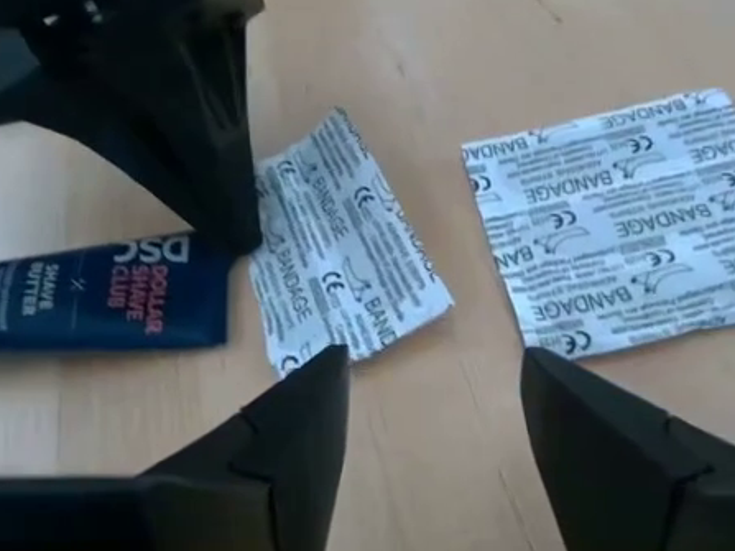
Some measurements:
- How far off is point (724, 60) from whoever took this picture?
- About 181 millimeters.
- Which is nearer in depth, point (227, 48) or point (262, 55)?
- Point (227, 48).
- What is the true 3D distance from point (711, 263) to point (227, 48)?
- About 158 millimeters.
- What is the direct line distance between point (444, 183) and point (632, 329)?
- About 76 millimeters.
- Work out whether point (444, 183) or point (711, 263) is the more distant one.
- Point (444, 183).
- Point (632, 329) is how far from the camera?
- About 141 millimeters.
